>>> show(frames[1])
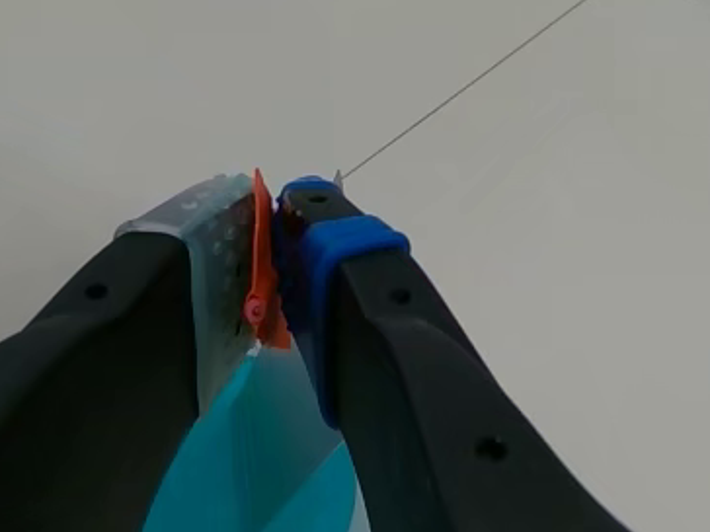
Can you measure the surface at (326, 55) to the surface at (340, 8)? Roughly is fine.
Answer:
Roughly 3 cm
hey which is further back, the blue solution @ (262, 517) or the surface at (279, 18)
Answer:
The surface at (279, 18)
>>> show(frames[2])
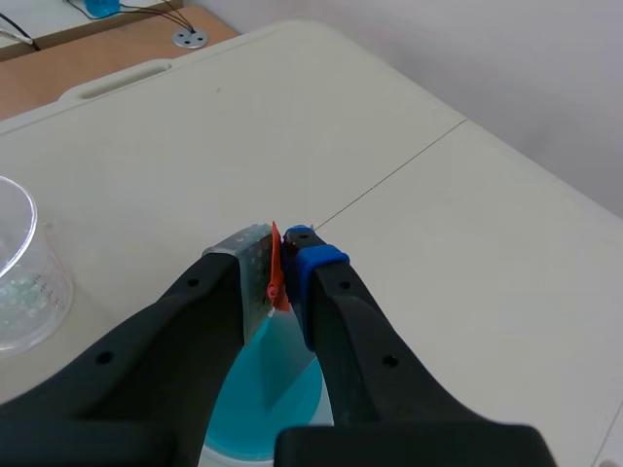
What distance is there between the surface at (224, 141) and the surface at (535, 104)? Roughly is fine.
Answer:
Roughly 42 cm
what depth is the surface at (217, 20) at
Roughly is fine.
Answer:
Roughly 87 cm
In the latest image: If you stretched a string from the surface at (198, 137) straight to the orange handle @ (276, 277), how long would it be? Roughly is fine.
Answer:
Roughly 29 cm
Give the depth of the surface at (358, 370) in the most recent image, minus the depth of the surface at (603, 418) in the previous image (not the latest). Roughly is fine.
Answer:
-23 cm
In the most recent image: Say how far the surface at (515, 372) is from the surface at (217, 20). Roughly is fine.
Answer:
Roughly 92 cm
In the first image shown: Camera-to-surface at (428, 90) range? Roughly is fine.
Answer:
Roughly 35 cm
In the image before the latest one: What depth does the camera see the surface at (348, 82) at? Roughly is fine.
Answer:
Roughly 35 cm
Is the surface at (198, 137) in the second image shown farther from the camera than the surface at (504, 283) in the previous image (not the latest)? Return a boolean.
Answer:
True
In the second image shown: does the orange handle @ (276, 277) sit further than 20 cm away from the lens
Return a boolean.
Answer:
False
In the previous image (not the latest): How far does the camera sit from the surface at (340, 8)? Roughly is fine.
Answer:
Roughly 37 cm
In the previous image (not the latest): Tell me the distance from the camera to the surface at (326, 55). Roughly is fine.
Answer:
Roughly 35 cm
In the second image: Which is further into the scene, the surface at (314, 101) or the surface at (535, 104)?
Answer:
The surface at (535, 104)
